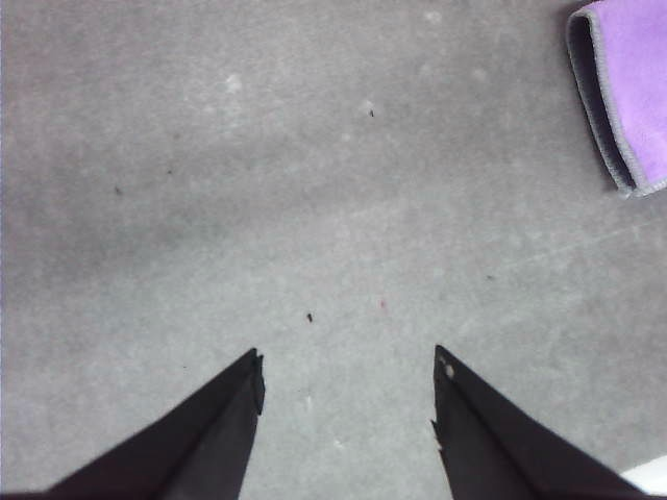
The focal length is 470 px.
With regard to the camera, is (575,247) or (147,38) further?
(575,247)

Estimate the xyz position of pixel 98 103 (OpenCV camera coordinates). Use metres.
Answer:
(-0.134, -0.079, 0.257)

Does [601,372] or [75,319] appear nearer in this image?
[75,319]

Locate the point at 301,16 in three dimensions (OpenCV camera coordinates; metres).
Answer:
(-0.026, -0.136, 0.277)

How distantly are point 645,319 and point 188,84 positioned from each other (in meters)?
0.320

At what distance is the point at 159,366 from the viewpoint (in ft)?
0.853

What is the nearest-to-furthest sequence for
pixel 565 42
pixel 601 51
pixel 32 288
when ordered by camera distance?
pixel 32 288 → pixel 601 51 → pixel 565 42

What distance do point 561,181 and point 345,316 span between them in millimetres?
163

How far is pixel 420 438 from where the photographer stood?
284 millimetres

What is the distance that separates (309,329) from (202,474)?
0.628 ft

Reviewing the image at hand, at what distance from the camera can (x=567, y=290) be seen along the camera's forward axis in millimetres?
304

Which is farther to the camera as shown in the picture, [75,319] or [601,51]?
[601,51]

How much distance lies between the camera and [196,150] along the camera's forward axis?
266 millimetres

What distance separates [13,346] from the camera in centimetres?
24.8

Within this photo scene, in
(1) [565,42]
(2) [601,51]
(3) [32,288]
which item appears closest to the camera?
(3) [32,288]

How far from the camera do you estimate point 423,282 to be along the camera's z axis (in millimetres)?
287

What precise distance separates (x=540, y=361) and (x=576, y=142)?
0.467ft

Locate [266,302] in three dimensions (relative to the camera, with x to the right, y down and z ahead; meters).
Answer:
(-0.046, 0.031, 0.271)

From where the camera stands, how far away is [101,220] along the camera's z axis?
25.7 centimetres

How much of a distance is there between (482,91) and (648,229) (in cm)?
14.5

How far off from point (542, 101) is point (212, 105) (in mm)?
203

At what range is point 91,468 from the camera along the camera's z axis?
7.4cm

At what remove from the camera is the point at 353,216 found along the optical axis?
11.04 inches
